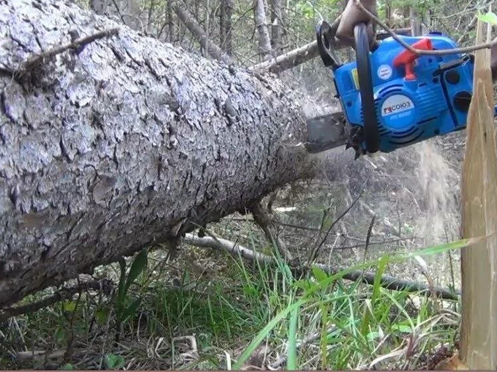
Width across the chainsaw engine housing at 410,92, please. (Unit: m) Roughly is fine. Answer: Approximately 0.2m.
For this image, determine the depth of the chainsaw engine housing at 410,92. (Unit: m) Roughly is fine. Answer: Approximately 1.4m.
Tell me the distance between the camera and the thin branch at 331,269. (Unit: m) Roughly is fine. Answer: Approximately 1.3m.
